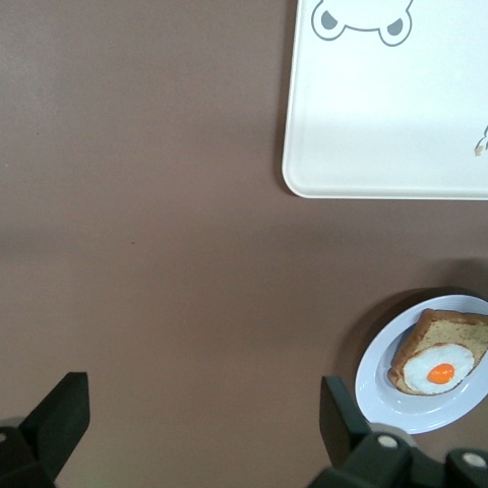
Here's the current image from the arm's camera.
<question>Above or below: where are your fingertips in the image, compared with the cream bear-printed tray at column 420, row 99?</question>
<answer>below</answer>
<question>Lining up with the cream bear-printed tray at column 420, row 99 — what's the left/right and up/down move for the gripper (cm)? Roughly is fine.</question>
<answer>right by 21, up by 20</answer>
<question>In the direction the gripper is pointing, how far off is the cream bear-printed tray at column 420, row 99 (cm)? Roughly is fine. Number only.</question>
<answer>27</answer>
